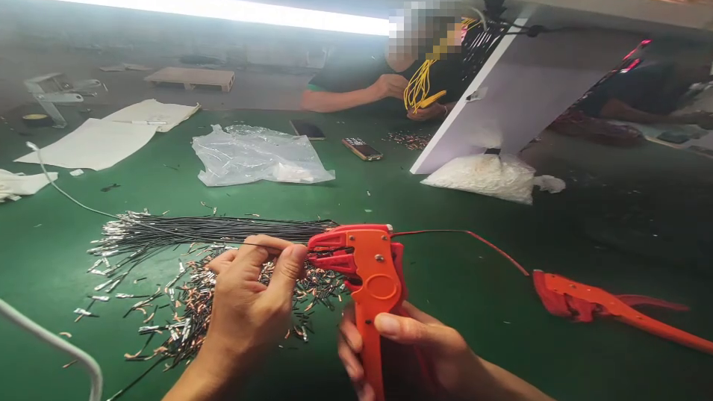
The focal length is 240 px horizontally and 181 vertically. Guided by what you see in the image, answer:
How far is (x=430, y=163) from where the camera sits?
0.561 metres

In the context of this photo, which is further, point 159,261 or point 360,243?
point 159,261

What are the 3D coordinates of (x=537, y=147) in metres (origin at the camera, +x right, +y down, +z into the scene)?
(0.585, -0.244, 0.951)

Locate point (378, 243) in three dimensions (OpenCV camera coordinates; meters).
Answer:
(0.015, 0.045, 0.200)

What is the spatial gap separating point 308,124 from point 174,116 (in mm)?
396

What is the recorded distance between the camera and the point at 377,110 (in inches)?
37.34

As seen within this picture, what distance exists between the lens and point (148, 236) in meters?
0.264

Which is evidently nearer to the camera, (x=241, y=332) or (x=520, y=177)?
(x=241, y=332)

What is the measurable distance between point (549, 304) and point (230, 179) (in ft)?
1.624

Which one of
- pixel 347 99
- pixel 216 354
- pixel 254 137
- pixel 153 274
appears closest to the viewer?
pixel 216 354

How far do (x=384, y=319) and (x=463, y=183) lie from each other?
16.67 inches

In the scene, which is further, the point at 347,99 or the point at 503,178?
the point at 347,99

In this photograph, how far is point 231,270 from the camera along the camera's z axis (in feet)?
0.494

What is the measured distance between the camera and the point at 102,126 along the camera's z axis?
1.407 feet

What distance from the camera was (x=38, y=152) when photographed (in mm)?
314

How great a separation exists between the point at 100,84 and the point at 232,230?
26.90 inches

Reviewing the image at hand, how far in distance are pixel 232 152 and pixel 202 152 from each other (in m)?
0.056

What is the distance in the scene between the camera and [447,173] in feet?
1.765

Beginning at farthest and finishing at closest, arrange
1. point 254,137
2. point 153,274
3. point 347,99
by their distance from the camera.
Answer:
1. point 347,99
2. point 254,137
3. point 153,274

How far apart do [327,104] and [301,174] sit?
0.482 meters

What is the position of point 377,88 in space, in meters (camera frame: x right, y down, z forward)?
(0.059, -0.442, 0.710)

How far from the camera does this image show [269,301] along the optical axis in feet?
0.494

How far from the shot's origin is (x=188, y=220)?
30.3 centimetres
